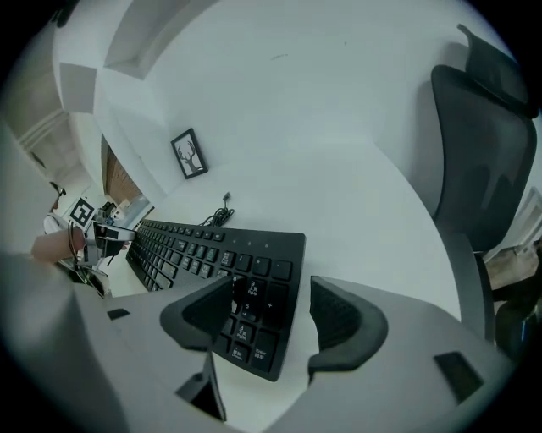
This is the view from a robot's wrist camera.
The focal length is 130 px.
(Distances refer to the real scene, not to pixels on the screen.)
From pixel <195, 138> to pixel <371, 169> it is 604mm.
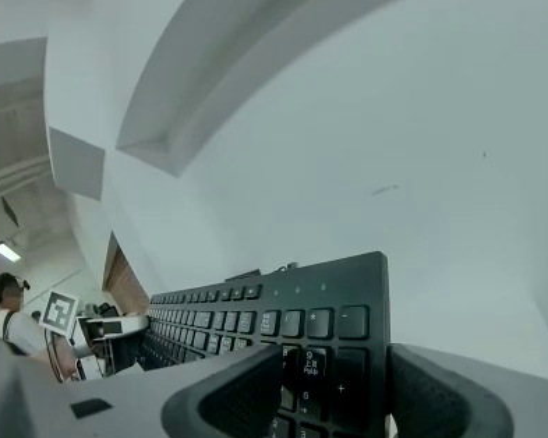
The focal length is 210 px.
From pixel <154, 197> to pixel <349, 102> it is 606mm.
